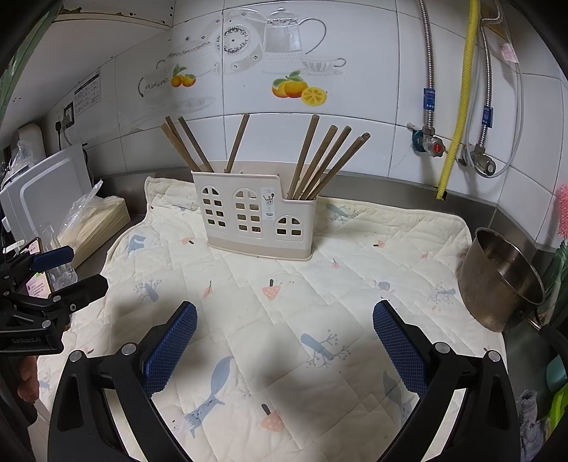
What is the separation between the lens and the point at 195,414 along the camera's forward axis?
15.5cm

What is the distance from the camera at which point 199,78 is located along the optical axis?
0.326 m

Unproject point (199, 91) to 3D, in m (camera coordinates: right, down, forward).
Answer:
(-0.170, -0.304, 0.344)

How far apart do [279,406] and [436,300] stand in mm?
270

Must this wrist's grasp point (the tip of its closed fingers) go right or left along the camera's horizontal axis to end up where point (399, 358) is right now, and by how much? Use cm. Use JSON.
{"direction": "right", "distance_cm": 4.6}

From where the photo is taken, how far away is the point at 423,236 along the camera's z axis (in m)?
0.378

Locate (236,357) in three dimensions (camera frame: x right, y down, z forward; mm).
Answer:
(-52, 130, 217)

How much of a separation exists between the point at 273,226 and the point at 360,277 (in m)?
0.154

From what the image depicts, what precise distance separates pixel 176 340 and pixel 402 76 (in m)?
0.464

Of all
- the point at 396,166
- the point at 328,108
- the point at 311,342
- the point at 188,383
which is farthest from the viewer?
the point at 396,166

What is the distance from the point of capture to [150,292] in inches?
11.31

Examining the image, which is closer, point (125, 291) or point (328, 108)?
point (125, 291)

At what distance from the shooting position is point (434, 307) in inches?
10.17

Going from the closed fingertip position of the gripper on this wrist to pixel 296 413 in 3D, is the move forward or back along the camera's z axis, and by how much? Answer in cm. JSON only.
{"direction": "forward", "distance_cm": 3.4}

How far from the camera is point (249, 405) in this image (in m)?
0.170

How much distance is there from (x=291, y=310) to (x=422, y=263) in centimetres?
26.0

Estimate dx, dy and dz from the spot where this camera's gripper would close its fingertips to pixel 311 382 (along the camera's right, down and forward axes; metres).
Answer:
(0.028, 0.110, 0.063)

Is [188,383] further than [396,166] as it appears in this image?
No

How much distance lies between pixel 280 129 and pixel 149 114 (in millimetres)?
322

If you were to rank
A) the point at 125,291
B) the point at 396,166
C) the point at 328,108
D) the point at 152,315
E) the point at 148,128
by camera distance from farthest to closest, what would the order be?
the point at 148,128, the point at 396,166, the point at 328,108, the point at 125,291, the point at 152,315

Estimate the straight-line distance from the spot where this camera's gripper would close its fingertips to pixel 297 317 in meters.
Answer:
0.149

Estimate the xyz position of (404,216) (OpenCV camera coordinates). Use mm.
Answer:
(240, -50, 383)

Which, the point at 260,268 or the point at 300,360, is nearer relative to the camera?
the point at 300,360

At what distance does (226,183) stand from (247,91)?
202mm

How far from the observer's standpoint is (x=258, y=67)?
30.6cm

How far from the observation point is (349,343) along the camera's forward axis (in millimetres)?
230

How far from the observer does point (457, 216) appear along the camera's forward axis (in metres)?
0.359
